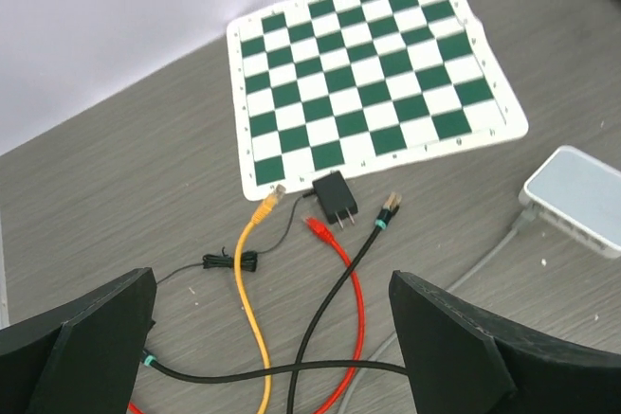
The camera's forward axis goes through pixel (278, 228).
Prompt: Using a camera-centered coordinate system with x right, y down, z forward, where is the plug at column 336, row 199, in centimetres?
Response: [6.2, -3.2, 44.7]

